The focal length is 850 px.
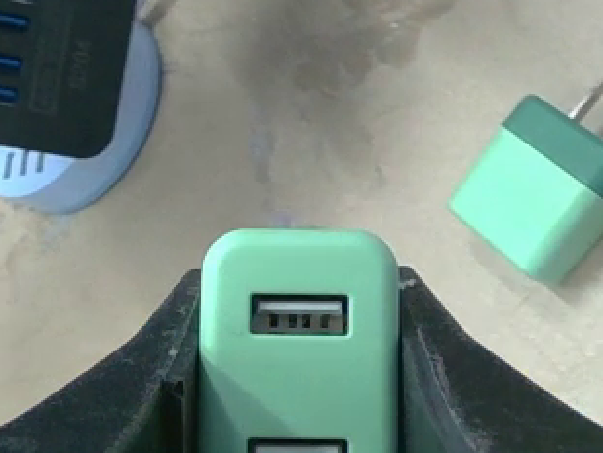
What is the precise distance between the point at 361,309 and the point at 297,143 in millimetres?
242

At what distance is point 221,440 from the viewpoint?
4.13 inches

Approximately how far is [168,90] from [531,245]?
206 mm

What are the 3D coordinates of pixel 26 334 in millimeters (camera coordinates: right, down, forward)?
(-133, 52, 414)

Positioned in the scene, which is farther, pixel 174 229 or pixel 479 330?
pixel 174 229

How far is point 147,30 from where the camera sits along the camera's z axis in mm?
408

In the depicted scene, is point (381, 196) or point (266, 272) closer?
point (266, 272)

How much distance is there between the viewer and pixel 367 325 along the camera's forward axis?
0.352ft

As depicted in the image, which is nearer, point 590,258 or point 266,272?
point 266,272

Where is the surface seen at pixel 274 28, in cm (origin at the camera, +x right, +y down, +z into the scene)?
(-1.2, -8.6, 36.6)

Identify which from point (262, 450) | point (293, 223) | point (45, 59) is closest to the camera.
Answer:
point (262, 450)

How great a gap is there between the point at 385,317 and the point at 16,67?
0.592 feet

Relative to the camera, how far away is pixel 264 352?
10.6 centimetres

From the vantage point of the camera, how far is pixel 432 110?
0.31m

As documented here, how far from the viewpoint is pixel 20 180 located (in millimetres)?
395

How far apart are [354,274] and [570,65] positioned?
0.20 m

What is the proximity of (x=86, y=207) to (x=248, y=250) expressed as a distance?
316 millimetres

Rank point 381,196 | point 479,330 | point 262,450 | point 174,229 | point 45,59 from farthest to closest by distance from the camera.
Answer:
point 174,229 → point 381,196 → point 479,330 → point 45,59 → point 262,450

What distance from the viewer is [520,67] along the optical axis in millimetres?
296

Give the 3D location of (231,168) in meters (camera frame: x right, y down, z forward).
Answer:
(-0.030, -0.025, 0.362)

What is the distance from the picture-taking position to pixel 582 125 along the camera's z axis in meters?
0.28

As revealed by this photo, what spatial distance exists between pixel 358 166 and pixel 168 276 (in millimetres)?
100

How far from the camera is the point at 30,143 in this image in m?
0.25
